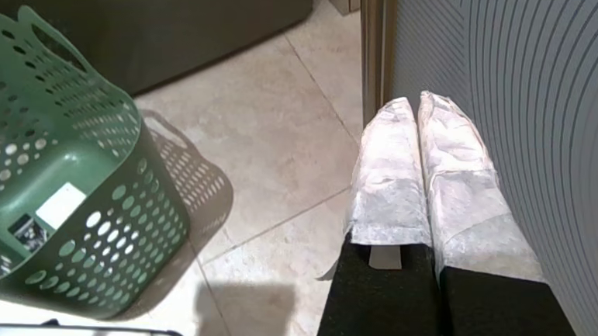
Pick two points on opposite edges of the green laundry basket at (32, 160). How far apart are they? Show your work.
Real size ≈ 34.8 cm
Edge pixels: (32, 10), (32, 304)
Size in pixels = 304 - 10 = 294 px
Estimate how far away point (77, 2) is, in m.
0.76
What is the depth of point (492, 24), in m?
0.47
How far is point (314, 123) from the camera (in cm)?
93.8
